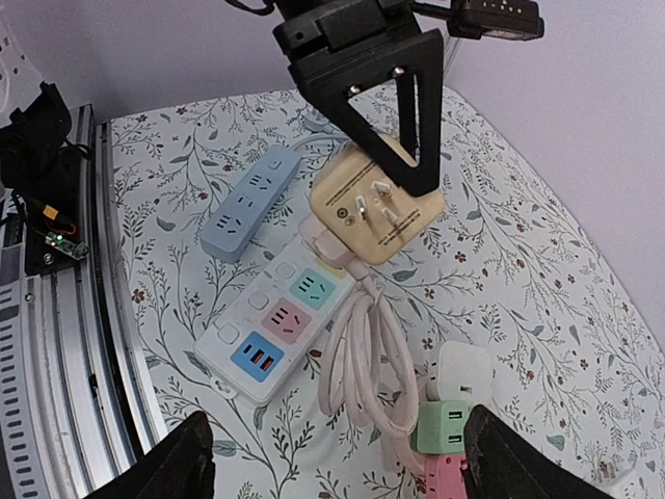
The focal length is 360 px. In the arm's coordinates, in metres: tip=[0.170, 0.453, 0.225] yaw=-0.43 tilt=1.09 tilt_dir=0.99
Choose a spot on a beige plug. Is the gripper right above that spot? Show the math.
Beige plug: pixel (375, 217)
Spot straight below the gripper: (270, 457)
Offset right in the image ~ 0.028 m
Offset up in the image ~ 0.106 m
Image right, in the arm's axes = (cos(yaw), sin(yaw)) = (cos(-0.43), sin(-0.43)) = (0.909, -0.417)
Image up, in the arm's axes = (-sin(yaw), cos(yaw)) = (0.417, 0.909)
Move = offset right * image right + offset up * image up = 0.028 * (0.909, -0.417) + 0.106 * (0.417, 0.909) = (0.070, 0.085) m
Goal = tip + move = (0.170, 0.453) + (0.070, 0.085) = (0.240, 0.538) m
Distance to move = sqrt(0.070**2 + 0.085**2) = 0.110 m
Lined up (within 0.02 m)? 0.110 >= 0.02, so no
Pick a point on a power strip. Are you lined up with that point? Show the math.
Power strip: pixel (257, 342)
Spot straight below the gripper: (270, 457)
Offset right in the image ~ -0.019 m
Offset up in the image ~ 0.094 m
Image right, in the arm's axes = (cos(yaw), sin(yaw)) = (cos(-0.43), sin(-0.43)) = (0.909, -0.417)
Image up, in the arm's axes = (-sin(yaw), cos(yaw)) = (0.417, 0.909)
Move = offset right * image right + offset up * image up = -0.019 * (0.909, -0.417) + 0.094 * (0.417, 0.909) = (0.022, 0.093) m
Goal = tip + move = (0.170, 0.453) + (0.022, 0.093) = (0.192, 0.546) m
Distance to move = sqrt(0.022**2 + 0.093**2) = 0.096 m
Lined up (within 0.02 m)? 0.096 >= 0.02, so no
